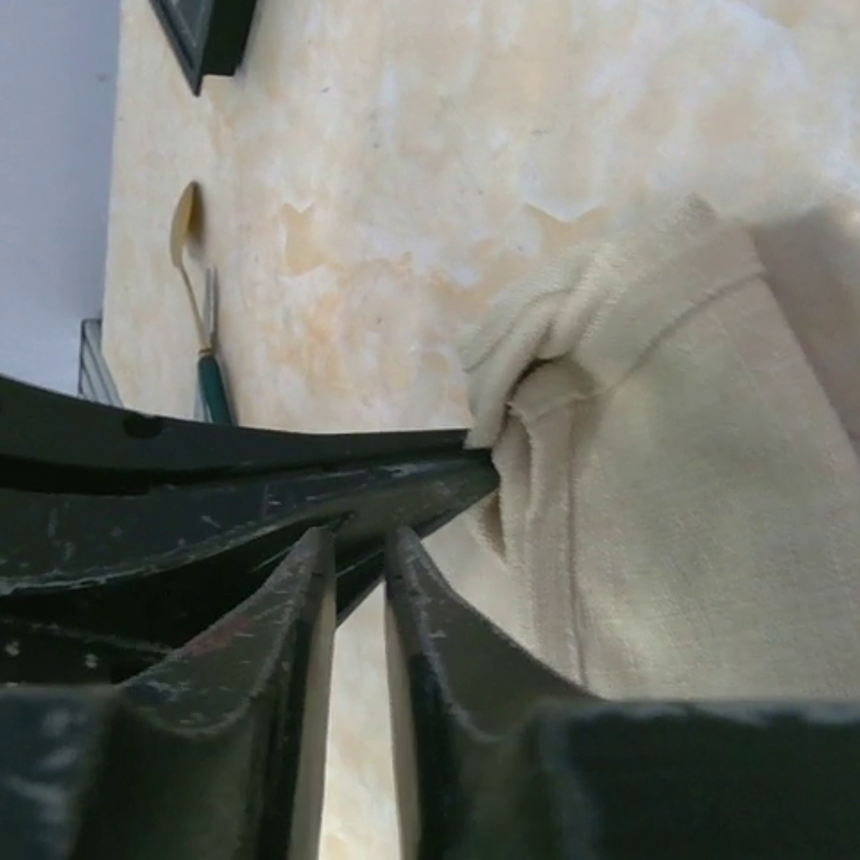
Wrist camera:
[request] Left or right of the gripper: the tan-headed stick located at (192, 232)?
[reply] left
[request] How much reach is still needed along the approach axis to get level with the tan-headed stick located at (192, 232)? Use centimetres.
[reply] 28.0
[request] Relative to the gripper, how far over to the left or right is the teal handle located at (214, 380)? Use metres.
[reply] left: 0.080
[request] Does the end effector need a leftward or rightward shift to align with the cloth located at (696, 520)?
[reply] right
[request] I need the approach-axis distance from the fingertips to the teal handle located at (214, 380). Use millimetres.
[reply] 194
